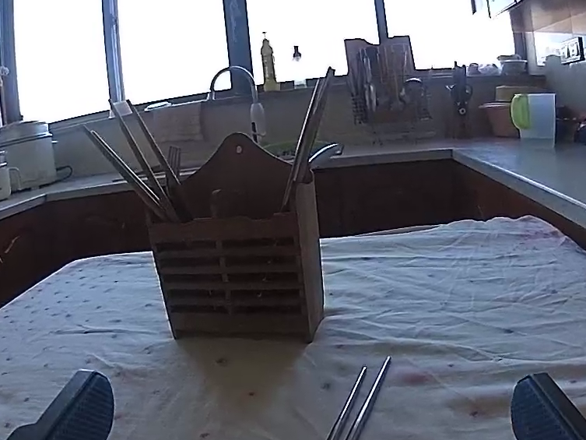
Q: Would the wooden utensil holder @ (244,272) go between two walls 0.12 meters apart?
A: No
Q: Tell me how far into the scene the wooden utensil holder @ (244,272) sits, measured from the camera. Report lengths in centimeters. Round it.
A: The wooden utensil holder @ (244,272) sits about 41 centimeters away.
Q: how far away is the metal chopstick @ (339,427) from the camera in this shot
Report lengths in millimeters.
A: Its depth is about 288 millimeters.
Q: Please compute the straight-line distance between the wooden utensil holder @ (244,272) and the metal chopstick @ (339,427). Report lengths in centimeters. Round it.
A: Straight line: 17 centimeters.
